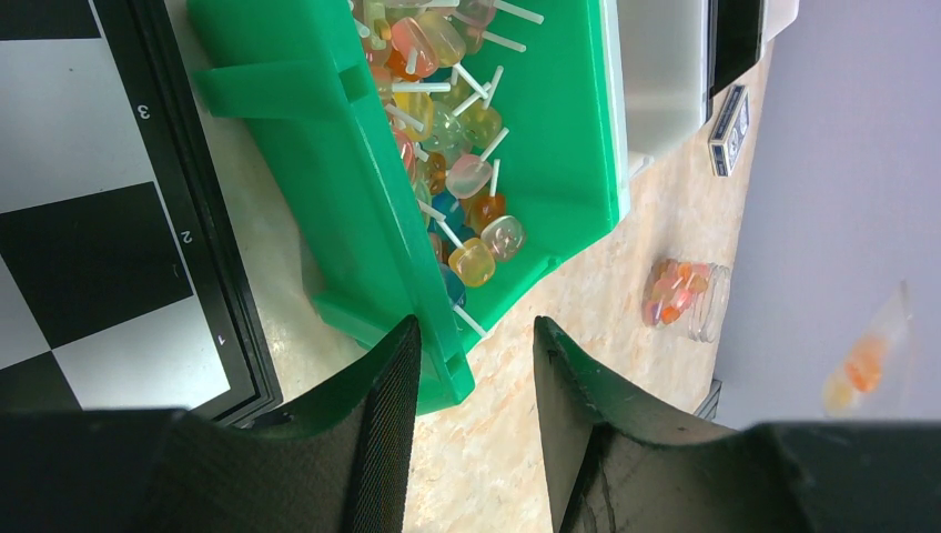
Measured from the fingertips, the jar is 398 millimeters away.
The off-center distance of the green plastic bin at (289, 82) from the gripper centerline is 45 millimeters to the left.
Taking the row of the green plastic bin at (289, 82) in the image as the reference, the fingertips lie below it.
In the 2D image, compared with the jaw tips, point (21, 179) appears higher.
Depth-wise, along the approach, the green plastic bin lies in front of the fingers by 25 millimeters.
